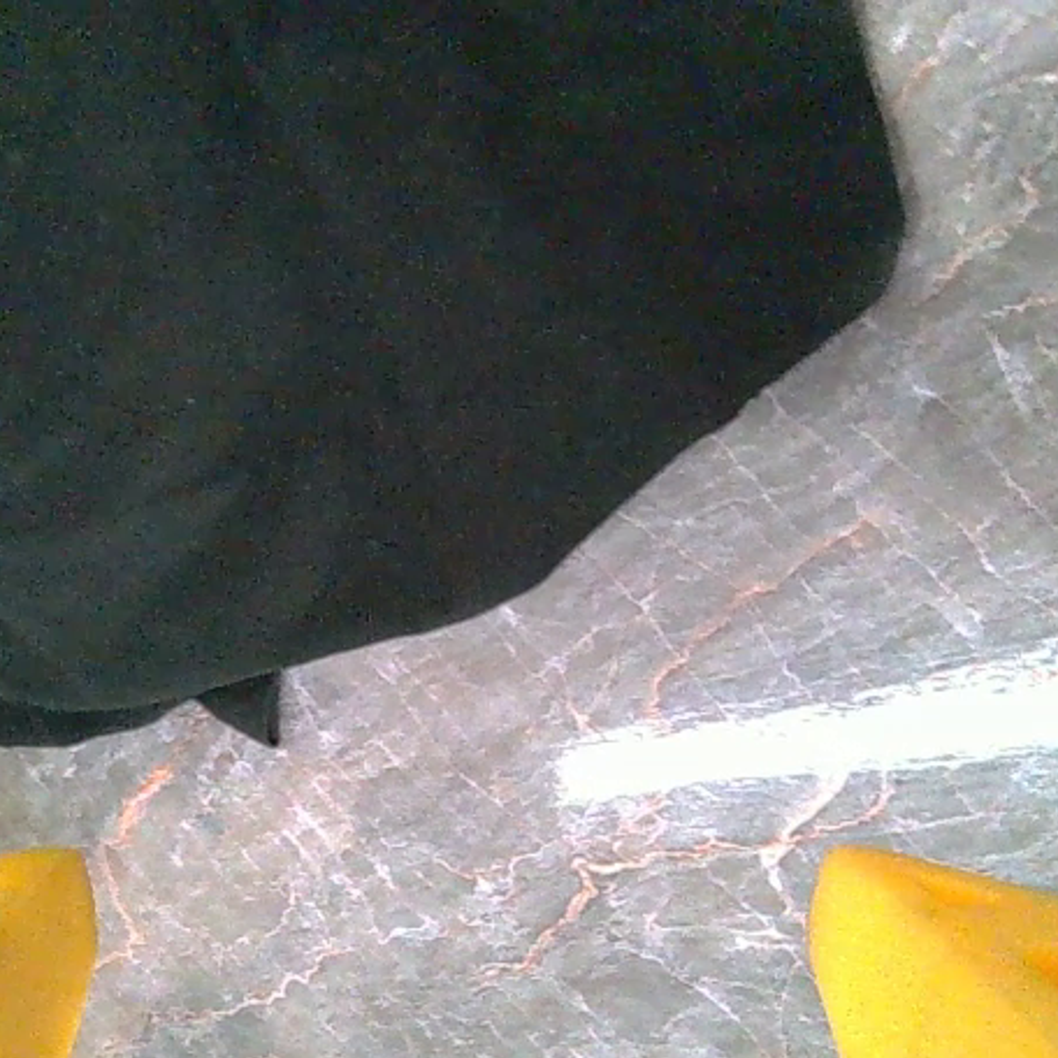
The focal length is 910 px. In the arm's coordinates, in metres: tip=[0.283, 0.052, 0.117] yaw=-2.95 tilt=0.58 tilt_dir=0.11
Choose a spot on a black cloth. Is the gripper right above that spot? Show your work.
Black cloth: pixel (168, 353)
Going straight down, the gripper lands at: (746, 554)
Offset right in the picture: about -0.135 m
Offset up in the picture: about 0.027 m
Picture right, in the arm's axes = (cos(yaw), sin(yaw)) = (cos(-2.95), sin(-2.95)) = (-0.982, -0.190)
Picture up, in the arm's axes = (-sin(yaw), cos(yaw)) = (0.190, -0.982)
Move = offset right * picture right + offset up * picture up = -0.135 * (-0.982, -0.190) + 0.027 * (0.190, -0.982) = (0.138, -0.001) m
Goal = tip + move = (0.283, 0.052) + (0.138, -0.001) = (0.421, 0.051) m
Length of the move = sqrt(0.138^2 + (-0.001)^2) = 0.138 m
Lined up (within 0.02 m)? 0.138 >= 0.02, so no
